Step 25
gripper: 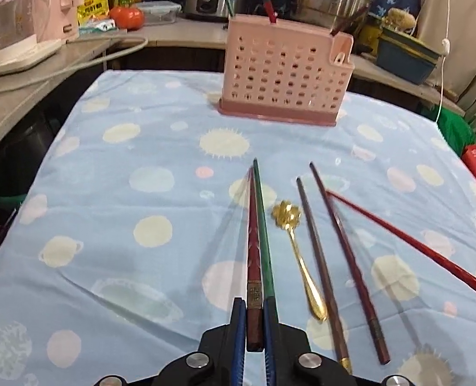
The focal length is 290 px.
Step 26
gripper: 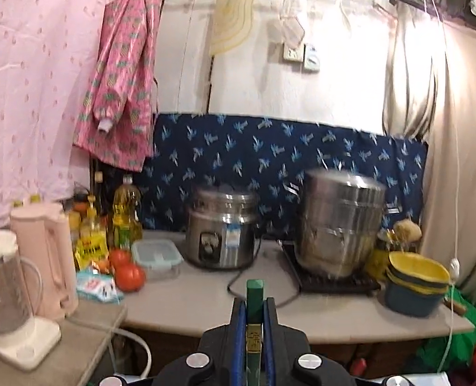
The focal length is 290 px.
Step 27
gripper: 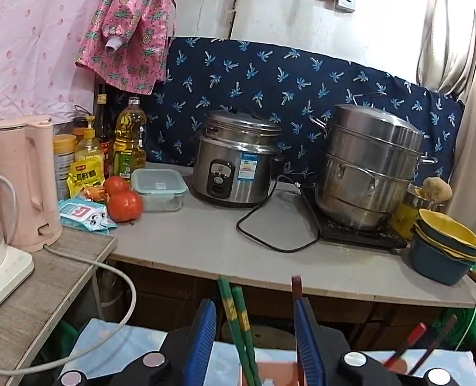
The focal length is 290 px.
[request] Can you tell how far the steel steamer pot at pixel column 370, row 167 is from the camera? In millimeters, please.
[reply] 661mm.
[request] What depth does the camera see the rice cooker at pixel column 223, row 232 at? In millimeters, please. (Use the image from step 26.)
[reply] 870mm.
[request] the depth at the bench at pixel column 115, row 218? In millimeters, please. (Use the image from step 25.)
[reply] 244mm.
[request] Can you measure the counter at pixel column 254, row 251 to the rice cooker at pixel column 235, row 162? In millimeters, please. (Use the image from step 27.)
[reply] 256mm.
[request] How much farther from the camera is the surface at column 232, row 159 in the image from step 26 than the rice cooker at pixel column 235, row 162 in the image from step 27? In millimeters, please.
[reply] 352mm.
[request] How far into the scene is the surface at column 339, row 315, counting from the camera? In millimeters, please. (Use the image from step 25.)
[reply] 196mm.
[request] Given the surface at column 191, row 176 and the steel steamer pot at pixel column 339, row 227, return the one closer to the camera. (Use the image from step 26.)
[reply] The steel steamer pot at pixel column 339, row 227.
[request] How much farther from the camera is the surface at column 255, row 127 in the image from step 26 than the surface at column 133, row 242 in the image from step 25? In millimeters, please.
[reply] 869mm.
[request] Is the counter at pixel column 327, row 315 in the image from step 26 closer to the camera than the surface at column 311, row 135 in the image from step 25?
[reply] No.
